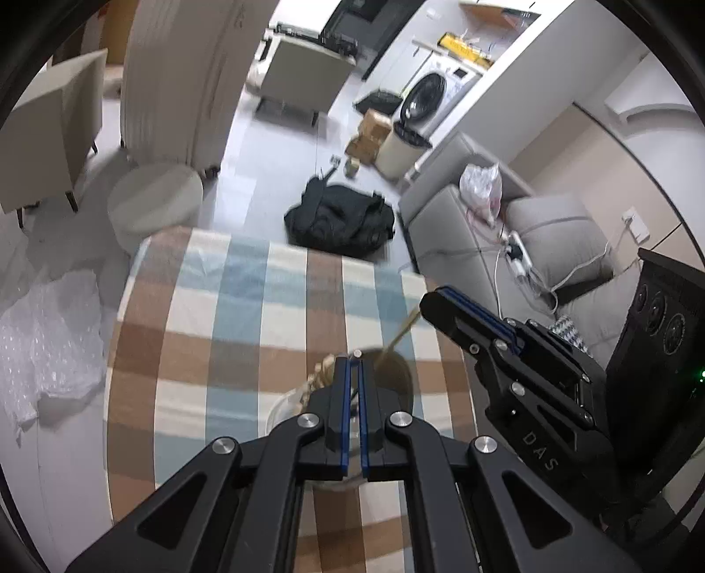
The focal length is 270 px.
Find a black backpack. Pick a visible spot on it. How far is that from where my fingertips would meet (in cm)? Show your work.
Where the fingertips would meet: at (351, 372), depth ≈ 13.1 cm
Black backpack: at (336, 219), depth ≈ 91.1 cm
Ahead = object depth - fingertip depth = 91.1 - 13.1 = 78.0 cm
Right of the fingertips ≈ -5.4 cm
Down from the fingertips ≈ -31.6 cm
Distance = √(ahead² + right² + down²) = √(78.0² + (-5.4)² + (-31.6)²) = 84.3 cm
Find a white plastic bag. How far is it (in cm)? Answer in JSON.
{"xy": [480, 186], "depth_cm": 82.3}
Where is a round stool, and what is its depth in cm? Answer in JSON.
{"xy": [155, 198], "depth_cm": 50.6}
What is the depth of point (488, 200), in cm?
82.1
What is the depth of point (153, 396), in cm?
23.3
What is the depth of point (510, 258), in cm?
82.5
